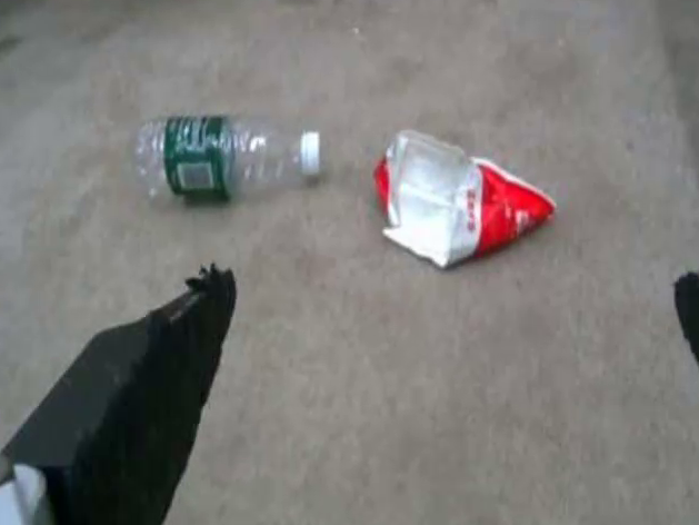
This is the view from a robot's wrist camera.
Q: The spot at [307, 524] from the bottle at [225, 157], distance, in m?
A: approx. 0.295 metres
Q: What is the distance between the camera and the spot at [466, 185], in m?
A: approx. 0.448 metres
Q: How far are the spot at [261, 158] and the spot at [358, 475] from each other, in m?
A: approx. 0.282 metres
